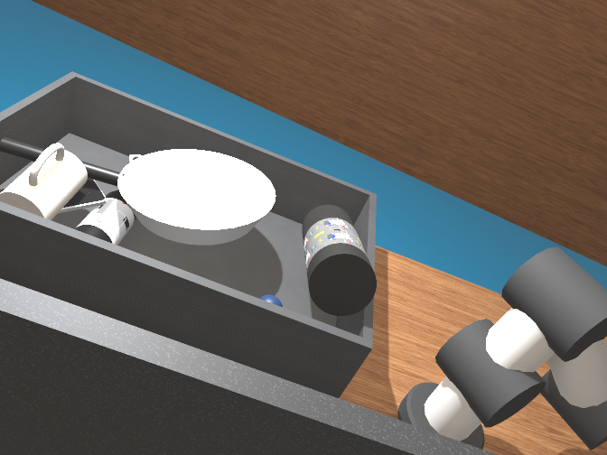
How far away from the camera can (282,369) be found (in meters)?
0.688

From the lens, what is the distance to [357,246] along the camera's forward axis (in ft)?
2.278

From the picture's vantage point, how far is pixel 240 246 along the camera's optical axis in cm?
89.9

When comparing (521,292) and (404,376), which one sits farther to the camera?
(404,376)

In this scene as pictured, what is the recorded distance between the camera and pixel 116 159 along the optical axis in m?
0.967

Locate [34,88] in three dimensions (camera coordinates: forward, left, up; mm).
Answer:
(2471, 1297, 673)

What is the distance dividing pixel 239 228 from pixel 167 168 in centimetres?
21.8

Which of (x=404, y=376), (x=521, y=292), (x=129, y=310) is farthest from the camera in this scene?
(x=404, y=376)

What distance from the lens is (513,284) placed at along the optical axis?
1.996 feet

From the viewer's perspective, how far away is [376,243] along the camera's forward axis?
248.8cm

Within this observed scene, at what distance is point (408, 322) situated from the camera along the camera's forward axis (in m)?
0.906

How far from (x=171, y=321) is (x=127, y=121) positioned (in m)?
0.452

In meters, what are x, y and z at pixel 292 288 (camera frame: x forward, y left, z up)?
(0.860, 0.019, -0.103)

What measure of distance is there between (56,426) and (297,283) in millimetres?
570

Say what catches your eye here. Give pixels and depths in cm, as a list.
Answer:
- pan [183,192]: 84.6 cm
- bottle [336,263]: 65.0 cm
- mug [47,183]: 67.4 cm

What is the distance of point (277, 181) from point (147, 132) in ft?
0.847

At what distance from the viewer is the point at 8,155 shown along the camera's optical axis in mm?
793

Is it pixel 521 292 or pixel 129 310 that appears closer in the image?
pixel 521 292
